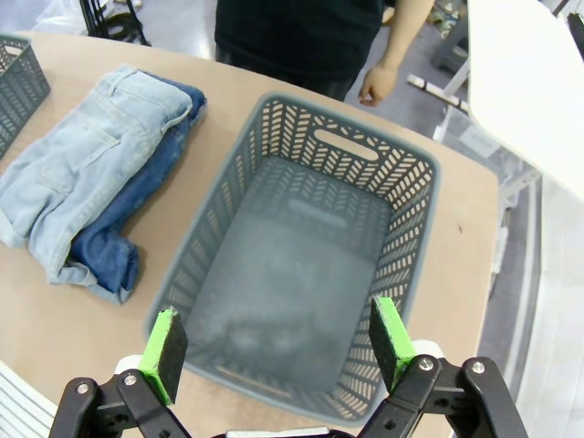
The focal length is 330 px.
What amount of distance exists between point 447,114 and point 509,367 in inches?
51.19

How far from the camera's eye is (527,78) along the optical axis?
2.191 ft

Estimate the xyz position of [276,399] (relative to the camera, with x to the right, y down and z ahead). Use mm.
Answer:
(-14, 148, 262)

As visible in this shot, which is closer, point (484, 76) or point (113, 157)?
point (113, 157)

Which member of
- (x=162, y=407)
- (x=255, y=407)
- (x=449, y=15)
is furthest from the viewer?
(x=449, y=15)

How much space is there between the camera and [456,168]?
510mm

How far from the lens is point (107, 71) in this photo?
0.499 m

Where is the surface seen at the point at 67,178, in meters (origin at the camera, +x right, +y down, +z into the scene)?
(-0.278, -0.061, 0.345)

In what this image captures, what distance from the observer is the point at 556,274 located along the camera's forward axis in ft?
4.112

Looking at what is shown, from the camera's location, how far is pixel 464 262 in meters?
0.456

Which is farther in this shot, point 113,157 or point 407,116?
point 407,116

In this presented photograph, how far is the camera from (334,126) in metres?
0.374

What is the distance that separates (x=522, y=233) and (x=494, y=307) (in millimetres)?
482

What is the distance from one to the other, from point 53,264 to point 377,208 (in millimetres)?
424

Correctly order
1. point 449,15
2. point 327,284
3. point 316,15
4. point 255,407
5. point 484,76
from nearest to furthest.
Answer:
point 255,407
point 327,284
point 316,15
point 484,76
point 449,15

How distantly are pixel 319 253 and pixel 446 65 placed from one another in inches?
78.15

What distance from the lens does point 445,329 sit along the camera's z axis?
41.8cm

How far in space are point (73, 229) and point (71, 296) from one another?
0.124 metres

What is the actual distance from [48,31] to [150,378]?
2532 millimetres

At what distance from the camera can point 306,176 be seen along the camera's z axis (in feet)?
1.520

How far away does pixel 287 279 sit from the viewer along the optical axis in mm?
414

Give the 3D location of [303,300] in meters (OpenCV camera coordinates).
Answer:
(0.014, 0.091, 0.407)

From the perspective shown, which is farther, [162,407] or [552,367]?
[552,367]
